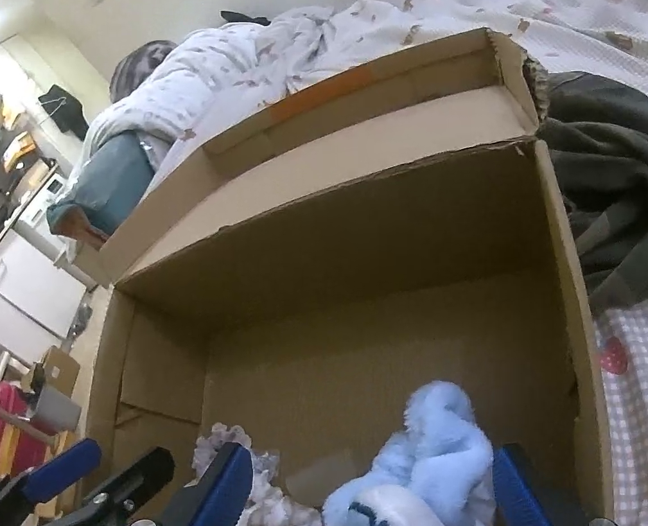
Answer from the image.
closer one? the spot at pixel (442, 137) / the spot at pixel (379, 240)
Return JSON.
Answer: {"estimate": "spot at pixel (442, 137)"}
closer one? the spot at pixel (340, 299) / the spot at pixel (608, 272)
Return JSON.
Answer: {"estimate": "spot at pixel (608, 272)"}
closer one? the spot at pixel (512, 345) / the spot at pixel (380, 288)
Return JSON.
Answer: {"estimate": "spot at pixel (512, 345)"}
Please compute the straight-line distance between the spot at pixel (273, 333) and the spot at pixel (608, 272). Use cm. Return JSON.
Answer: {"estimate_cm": 23.7}
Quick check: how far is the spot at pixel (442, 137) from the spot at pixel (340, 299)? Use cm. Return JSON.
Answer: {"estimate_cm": 13.3}
